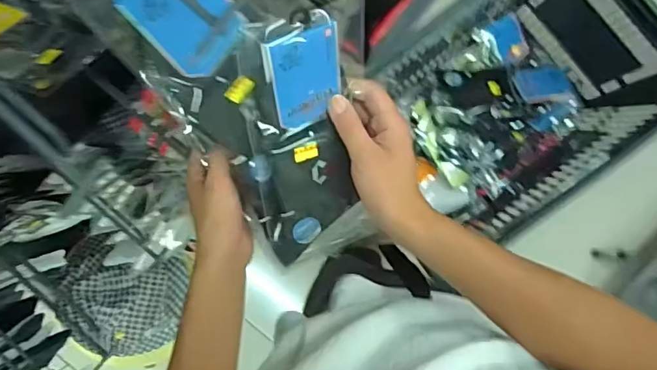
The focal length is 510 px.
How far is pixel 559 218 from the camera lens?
157.9 centimetres

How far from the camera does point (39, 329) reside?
2.819 ft

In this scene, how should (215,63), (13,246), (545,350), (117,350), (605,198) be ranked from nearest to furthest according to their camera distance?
(215,63) → (545,350) → (13,246) → (117,350) → (605,198)

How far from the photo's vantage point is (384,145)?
444mm

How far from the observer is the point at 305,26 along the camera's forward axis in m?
0.383

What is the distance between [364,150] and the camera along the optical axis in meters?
0.434

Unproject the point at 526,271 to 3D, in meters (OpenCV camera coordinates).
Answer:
(0.156, 0.068, 0.423)

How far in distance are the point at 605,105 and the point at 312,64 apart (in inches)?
29.53

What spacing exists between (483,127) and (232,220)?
1.994 ft

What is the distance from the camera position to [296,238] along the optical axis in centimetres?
48.2

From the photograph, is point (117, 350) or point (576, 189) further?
point (117, 350)

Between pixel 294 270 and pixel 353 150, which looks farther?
pixel 294 270

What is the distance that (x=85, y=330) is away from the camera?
1.147 meters

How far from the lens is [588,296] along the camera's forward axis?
411 millimetres

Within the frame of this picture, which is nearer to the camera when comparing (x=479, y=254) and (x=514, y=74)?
(x=479, y=254)

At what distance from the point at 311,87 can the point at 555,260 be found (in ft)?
4.571

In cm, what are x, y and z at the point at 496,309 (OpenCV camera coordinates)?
(13.7, 10.2, 43.5)

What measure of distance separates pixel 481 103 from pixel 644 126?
254 mm

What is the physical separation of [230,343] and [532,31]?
83.1cm

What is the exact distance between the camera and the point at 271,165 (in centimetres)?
44.6

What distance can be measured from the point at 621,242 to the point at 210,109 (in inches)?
62.03

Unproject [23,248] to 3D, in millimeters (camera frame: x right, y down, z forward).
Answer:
(-492, 102, 790)

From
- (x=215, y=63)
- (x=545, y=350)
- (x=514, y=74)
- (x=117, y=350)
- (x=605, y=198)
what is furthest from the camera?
(x=605, y=198)
